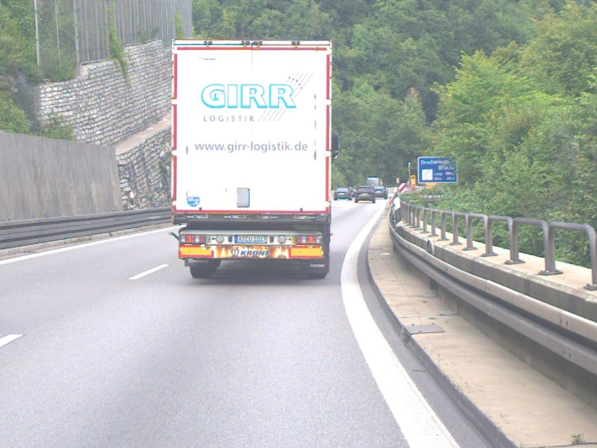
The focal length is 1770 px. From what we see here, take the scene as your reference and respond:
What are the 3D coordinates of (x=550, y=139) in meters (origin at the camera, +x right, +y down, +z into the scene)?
(9.12, -3.04, 64.56)

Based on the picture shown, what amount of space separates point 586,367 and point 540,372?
99.3 inches

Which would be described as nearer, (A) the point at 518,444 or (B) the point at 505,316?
(A) the point at 518,444

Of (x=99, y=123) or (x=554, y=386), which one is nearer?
(x=554, y=386)

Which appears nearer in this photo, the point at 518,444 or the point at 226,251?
the point at 518,444

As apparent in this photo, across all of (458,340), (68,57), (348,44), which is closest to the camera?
(458,340)

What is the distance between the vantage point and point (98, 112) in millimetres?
65887

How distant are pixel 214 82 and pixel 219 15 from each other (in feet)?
3.35

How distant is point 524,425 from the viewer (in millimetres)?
10718

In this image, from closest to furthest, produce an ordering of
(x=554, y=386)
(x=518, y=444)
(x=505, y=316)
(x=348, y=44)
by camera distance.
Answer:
(x=518, y=444) < (x=554, y=386) < (x=505, y=316) < (x=348, y=44)

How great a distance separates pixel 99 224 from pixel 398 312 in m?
30.7

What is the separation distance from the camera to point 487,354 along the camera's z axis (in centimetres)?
1540

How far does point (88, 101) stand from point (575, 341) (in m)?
54.8

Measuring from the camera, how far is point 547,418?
1106cm

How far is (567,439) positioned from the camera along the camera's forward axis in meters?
10.1

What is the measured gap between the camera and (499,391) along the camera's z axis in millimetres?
12526

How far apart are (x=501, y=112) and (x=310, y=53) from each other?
4897 centimetres

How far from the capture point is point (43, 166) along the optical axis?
158 feet

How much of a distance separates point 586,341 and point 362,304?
13133 millimetres

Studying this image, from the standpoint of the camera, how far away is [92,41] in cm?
6687

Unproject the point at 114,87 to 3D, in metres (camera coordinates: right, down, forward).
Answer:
(-7.22, -5.35, 69.32)

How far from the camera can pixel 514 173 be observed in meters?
64.6

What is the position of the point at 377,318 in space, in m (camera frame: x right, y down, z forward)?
(0.97, 1.15, 21.72)
